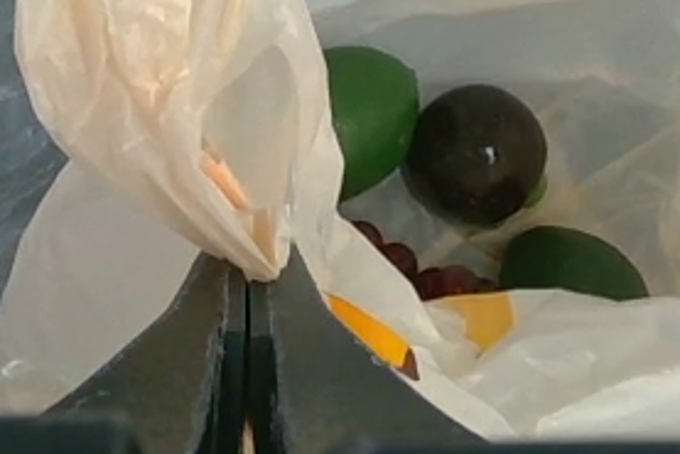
how wide the dark round fruit at [479, 146] is, in millimeters? No need to be exact.
Roughly 58mm.
How far does the darker green fruit at [551, 256] lie from the point of view of this shot, in millimeters? No need to be exact.
Roughly 417mm.
How far does the camera sit from the dark round fruit at [479, 146], in millimeters? No need to be exact.
Roughly 424mm.
